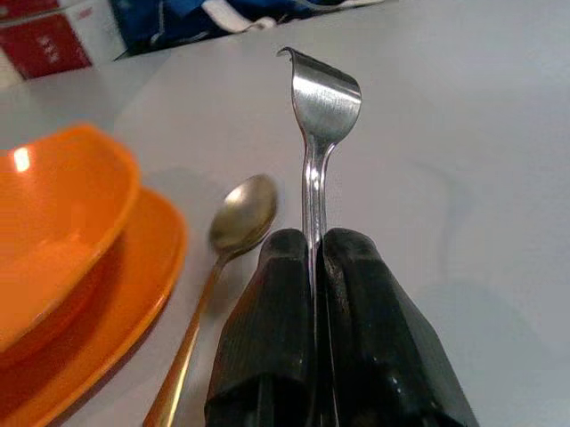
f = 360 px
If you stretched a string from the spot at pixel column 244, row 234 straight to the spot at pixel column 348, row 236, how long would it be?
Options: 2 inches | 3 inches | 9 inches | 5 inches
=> 5 inches
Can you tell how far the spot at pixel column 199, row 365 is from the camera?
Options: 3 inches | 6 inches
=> 6 inches
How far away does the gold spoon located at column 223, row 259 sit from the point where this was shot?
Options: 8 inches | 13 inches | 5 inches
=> 8 inches
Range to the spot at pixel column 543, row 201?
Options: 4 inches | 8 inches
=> 8 inches
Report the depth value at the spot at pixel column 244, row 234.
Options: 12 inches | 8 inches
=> 8 inches
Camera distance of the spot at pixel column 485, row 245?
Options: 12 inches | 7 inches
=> 7 inches
